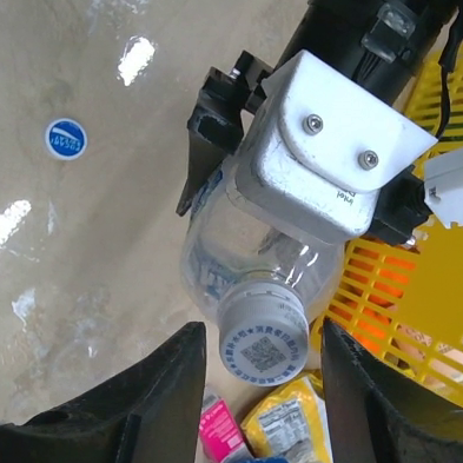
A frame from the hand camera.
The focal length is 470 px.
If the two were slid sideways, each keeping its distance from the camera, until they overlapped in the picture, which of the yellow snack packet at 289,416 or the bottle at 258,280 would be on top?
The bottle.

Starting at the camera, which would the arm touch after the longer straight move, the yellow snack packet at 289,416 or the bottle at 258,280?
The yellow snack packet.

